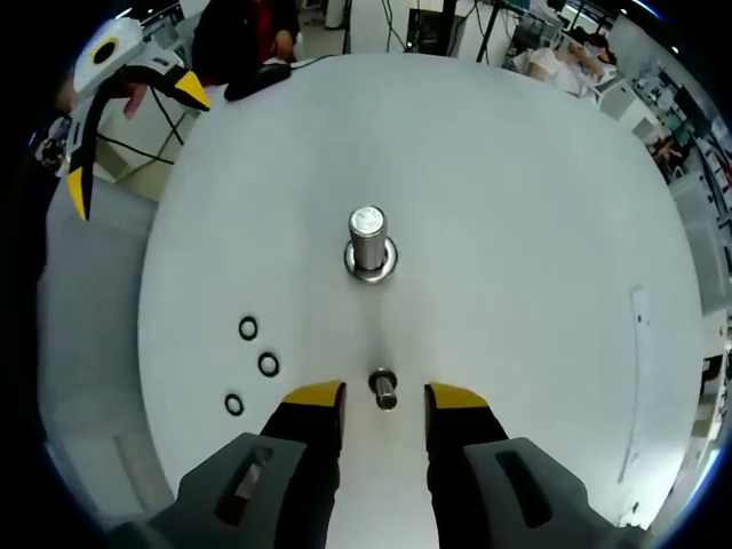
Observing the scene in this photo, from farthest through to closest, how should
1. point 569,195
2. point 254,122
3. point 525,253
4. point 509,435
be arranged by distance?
point 254,122, point 569,195, point 525,253, point 509,435

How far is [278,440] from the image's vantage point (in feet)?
0.204

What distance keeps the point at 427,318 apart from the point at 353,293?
5.5 centimetres

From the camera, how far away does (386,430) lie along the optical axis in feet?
0.482

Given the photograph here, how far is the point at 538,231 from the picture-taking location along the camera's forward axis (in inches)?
7.42

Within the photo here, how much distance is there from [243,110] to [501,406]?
1.454 feet

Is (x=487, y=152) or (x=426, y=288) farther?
(x=487, y=152)

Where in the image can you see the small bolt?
(383, 388)

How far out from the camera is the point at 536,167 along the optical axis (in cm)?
21.2

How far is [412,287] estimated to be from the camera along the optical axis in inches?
6.86

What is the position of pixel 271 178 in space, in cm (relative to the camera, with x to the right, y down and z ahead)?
(-9.7, -9.6, 20.2)

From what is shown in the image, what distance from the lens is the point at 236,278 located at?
0.580ft

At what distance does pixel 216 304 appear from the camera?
0.171m

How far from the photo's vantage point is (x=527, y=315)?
0.550 feet

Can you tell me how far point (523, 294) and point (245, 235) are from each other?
239mm

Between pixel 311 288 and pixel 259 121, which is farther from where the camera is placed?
pixel 259 121

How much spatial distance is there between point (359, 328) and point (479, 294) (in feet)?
0.307

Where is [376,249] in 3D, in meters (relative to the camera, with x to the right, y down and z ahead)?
(0.002, -0.016, 0.130)
